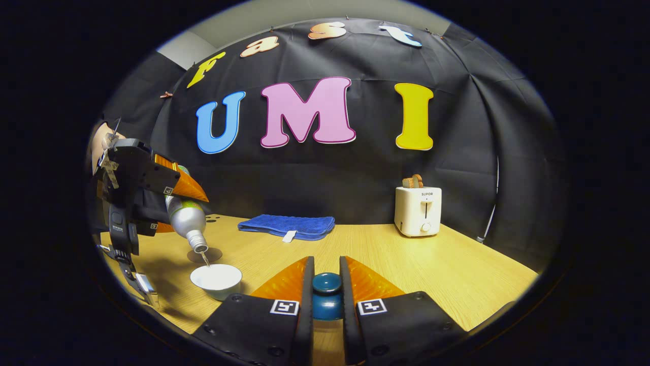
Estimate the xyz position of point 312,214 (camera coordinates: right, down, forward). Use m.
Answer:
(-0.056, 0.132, 0.674)

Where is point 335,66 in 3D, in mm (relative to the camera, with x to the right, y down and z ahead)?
(40, -574, 502)

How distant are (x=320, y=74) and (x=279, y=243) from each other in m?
0.73

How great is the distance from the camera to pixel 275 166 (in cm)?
64.0

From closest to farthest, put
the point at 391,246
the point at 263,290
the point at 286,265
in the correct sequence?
1. the point at 263,290
2. the point at 286,265
3. the point at 391,246

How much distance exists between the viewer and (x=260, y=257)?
1.102ft

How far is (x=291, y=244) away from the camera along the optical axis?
0.44m

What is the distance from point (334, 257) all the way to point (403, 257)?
6.30 inches

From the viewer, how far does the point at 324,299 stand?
8.3 cm

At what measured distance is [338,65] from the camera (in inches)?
19.65

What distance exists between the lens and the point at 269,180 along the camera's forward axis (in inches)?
25.88

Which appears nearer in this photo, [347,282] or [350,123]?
[347,282]

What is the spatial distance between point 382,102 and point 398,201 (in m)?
0.43

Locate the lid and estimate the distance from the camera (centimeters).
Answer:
(326, 295), 8.7 centimeters

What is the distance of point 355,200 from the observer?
24.90 inches

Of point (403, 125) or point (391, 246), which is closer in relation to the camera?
point (391, 246)

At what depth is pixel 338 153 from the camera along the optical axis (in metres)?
0.59

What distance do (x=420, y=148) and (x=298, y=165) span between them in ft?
1.58
